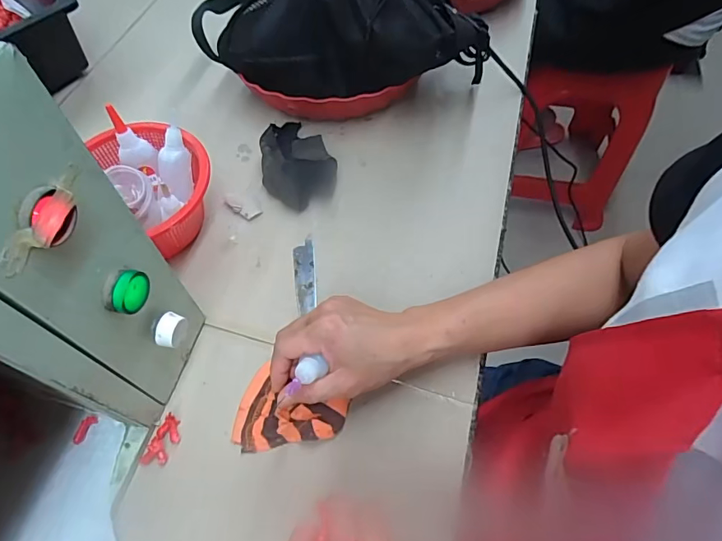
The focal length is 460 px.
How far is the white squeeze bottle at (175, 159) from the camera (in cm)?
46.8
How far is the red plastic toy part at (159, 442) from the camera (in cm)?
37.5
